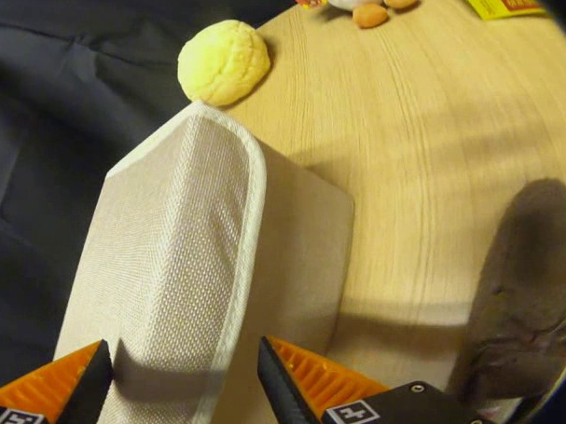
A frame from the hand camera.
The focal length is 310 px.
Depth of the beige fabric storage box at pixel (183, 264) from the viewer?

About 5.2 inches.

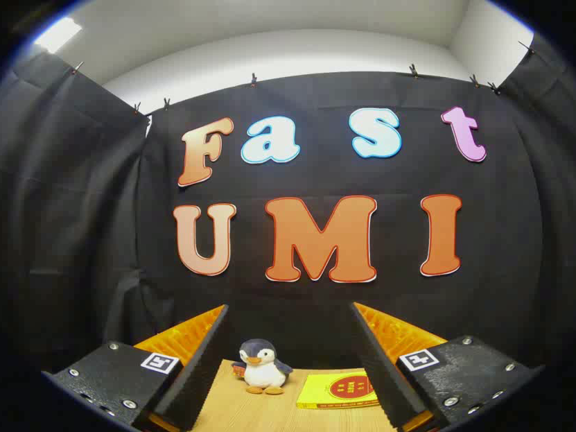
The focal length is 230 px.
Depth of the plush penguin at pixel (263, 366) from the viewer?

About 20.4 inches.

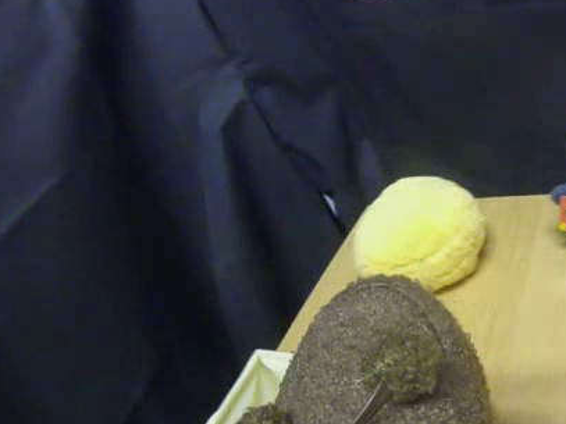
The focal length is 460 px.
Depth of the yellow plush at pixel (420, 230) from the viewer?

About 19.2 inches.

